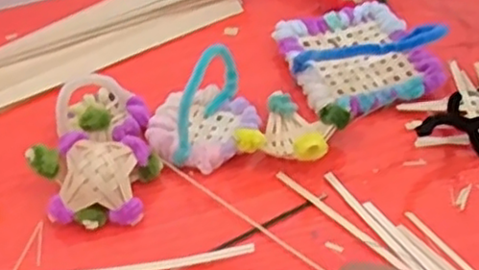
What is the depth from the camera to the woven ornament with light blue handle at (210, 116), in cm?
42.1
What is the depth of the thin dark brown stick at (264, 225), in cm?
38.2
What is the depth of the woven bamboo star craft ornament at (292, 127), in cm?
41.5
